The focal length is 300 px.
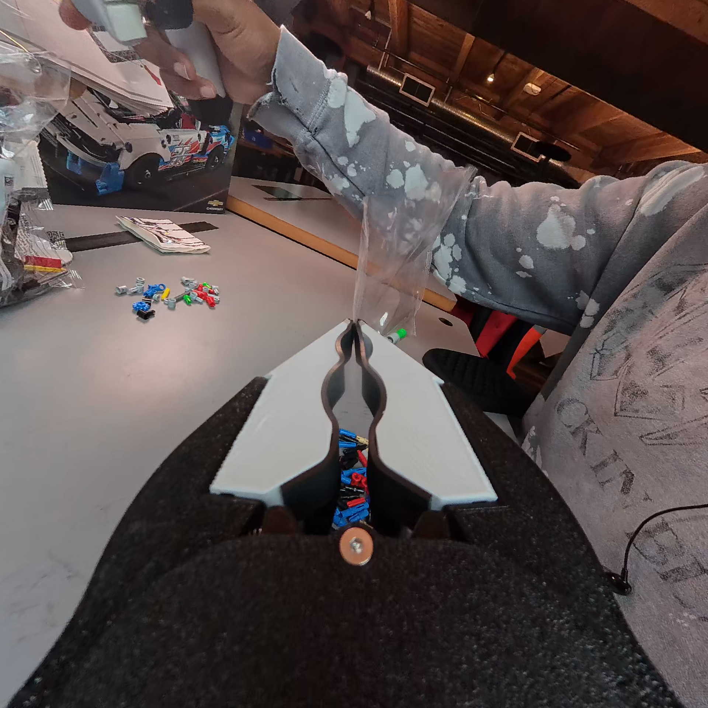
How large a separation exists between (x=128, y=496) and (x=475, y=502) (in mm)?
194

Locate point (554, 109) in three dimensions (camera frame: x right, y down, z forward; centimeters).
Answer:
(323.3, -394.7, 479.2)

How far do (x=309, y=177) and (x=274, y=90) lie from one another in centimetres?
466.0

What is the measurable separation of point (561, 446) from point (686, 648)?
0.146m

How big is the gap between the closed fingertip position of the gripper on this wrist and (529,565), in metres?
0.117

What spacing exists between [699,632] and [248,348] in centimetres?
39.2

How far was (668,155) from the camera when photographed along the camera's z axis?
406.0 centimetres

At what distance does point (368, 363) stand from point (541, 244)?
36.6cm

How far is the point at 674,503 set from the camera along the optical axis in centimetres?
20.1

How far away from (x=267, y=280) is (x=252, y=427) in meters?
0.441

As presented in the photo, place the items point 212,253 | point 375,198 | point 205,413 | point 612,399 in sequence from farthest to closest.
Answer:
point 212,253, point 612,399, point 205,413, point 375,198

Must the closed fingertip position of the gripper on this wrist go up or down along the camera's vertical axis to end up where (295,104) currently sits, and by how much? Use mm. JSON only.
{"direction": "up", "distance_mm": 226}

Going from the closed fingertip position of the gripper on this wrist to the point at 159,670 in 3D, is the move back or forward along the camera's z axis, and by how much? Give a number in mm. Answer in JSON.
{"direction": "back", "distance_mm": 114}

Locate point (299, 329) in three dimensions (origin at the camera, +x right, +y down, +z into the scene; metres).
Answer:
(-0.073, -0.033, 0.398)

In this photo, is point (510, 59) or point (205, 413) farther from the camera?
point (510, 59)

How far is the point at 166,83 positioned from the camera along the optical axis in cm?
26.4

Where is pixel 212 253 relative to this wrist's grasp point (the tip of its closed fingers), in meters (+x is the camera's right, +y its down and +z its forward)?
(-0.232, -0.150, 0.335)

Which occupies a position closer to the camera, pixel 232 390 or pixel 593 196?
pixel 232 390

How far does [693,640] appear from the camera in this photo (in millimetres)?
178

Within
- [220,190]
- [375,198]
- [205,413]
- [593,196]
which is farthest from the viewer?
[220,190]

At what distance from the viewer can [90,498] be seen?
16.2cm

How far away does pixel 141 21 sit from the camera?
20.7 centimetres

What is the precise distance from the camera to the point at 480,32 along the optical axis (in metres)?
2.809

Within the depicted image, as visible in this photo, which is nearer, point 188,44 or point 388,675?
point 388,675

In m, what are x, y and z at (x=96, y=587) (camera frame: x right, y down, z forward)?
(-0.043, 0.039, 0.049)

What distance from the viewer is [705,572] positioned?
18.2 cm

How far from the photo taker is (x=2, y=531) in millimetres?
139
